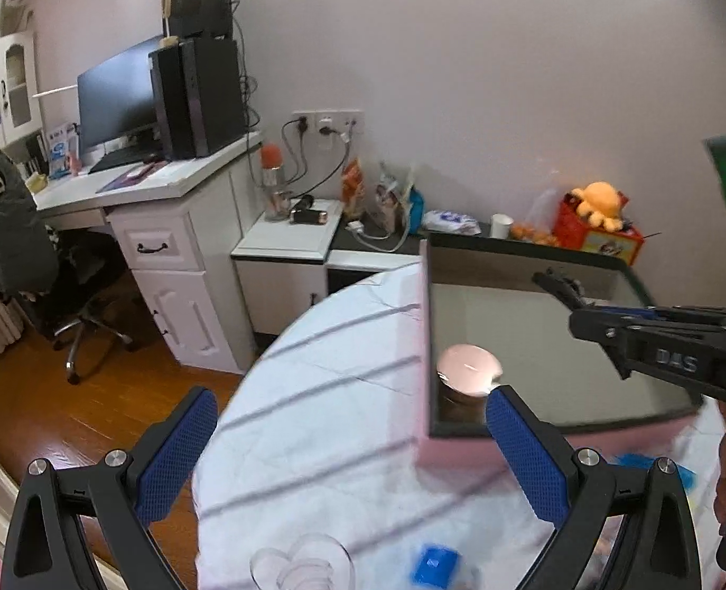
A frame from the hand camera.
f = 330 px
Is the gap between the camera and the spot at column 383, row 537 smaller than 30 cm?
Yes
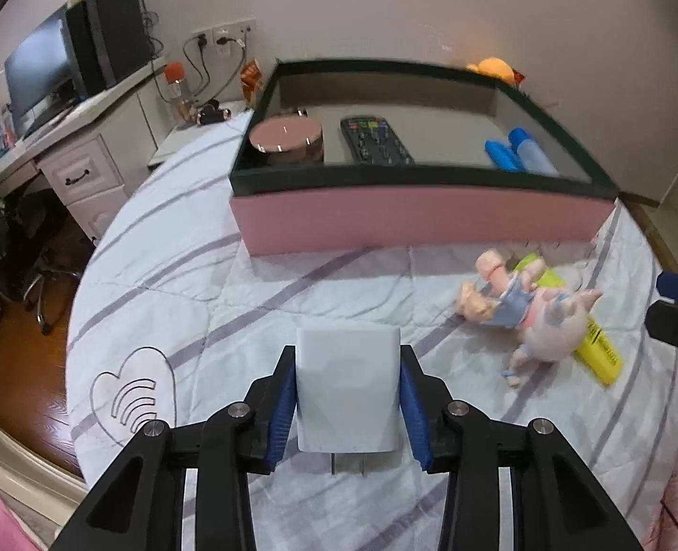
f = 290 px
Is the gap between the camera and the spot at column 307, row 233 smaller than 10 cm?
No
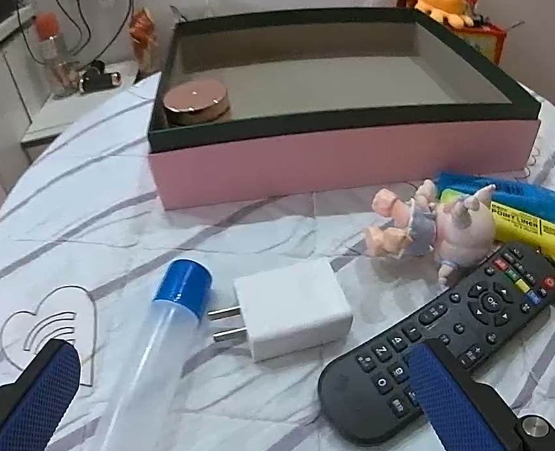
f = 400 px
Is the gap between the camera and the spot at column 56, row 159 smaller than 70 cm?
Yes
